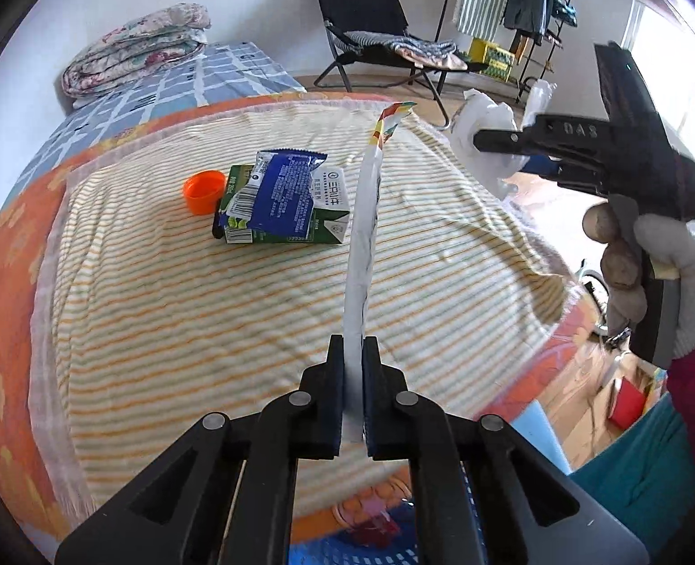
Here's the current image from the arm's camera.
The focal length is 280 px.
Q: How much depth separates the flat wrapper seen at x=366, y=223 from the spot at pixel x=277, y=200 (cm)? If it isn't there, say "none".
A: 8.2
